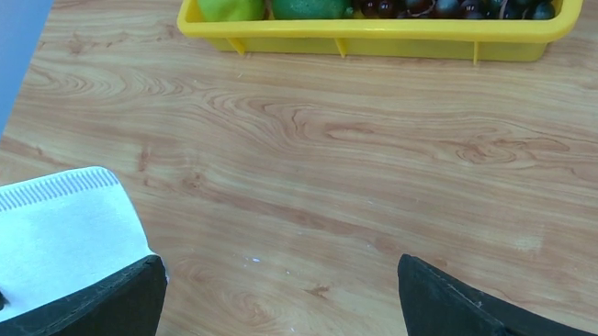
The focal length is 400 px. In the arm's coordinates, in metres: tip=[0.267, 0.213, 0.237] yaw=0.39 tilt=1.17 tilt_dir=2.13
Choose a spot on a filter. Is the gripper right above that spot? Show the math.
Filter: pixel (34, 234)
Going straight down, the gripper lands at: (377, 297)
Offset right in the picture ~ -0.070 m
Offset up in the picture ~ 0.011 m
Picture right, in the arm's axes = (cos(yaw), sin(yaw)) = (cos(0.39), sin(0.39)) = (0.925, 0.380)
Picture up, in the arm's axes = (-sin(yaw), cos(yaw)) = (-0.380, 0.925)
Move = offset right * picture right + offset up * picture up = -0.070 * (0.925, 0.380) + 0.011 * (-0.380, 0.925) = (-0.069, -0.016) m
Goal = tip + move = (0.267, 0.213) + (-0.069, -0.016) = (0.198, 0.197) m
Distance to move = sqrt((-0.069)**2 + (-0.016)**2) = 0.071 m
Lined up (within 0.02 m)? 0.071 >= 0.02, so no
